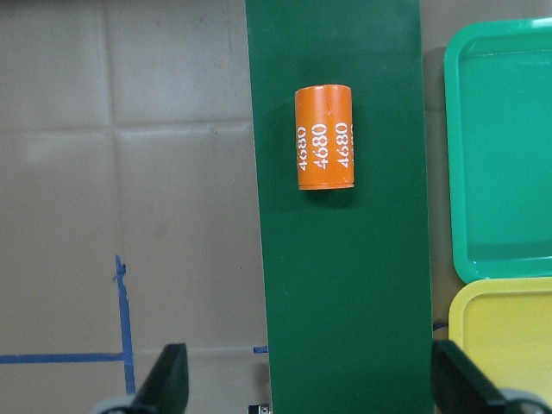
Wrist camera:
From the viewpoint of this shot, is the spot at (399,97) under 22cm away?
A) Yes
B) No
Answer: B) No
What depth would a depth sensor at the camera report for the spot at (86,65)?
A) 41.6cm
B) 27.0cm
Answer: A) 41.6cm
Say the depth of the spot at (147,216).
A) 136.4cm
B) 243.9cm
C) 42.7cm
D) 76.3cm
Answer: C) 42.7cm
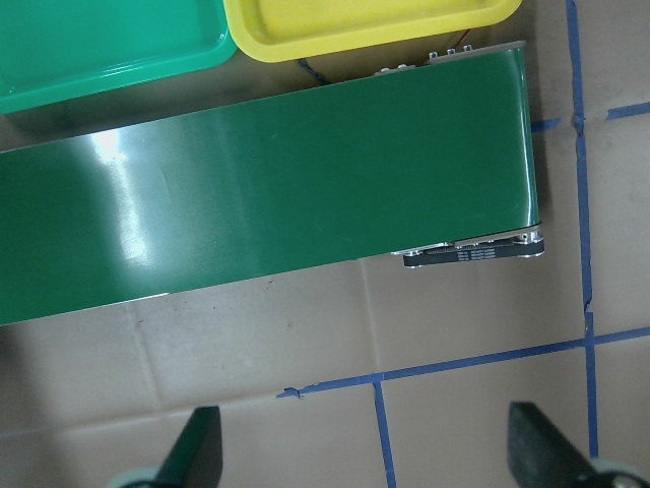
From the viewpoint of this shot, is the spot at (410,319) under 100cm away?
A) No
B) Yes
Answer: B) Yes
What depth would a depth sensor at the camera report for the spot at (509,402)?
A) 84.5cm
B) 53.6cm
Answer: B) 53.6cm
Say the depth of the spot at (150,388).
A) 30.1cm
B) 52.4cm
C) 91.1cm
Answer: B) 52.4cm
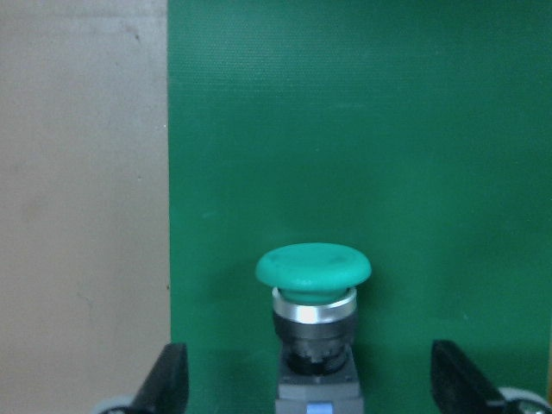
From the viewpoint of this shot, is the spot at (29,278) under 30cm away?
A) No
B) Yes
Answer: B) Yes
What depth would a depth sensor at the camera report for the spot at (429,165)?
A) 9.9cm
B) 22.8cm
C) 15.1cm
Answer: C) 15.1cm
Say the depth of the spot at (530,141).
A) 97.4cm
B) 27.6cm
C) 14.7cm
D) 51.9cm
Answer: C) 14.7cm
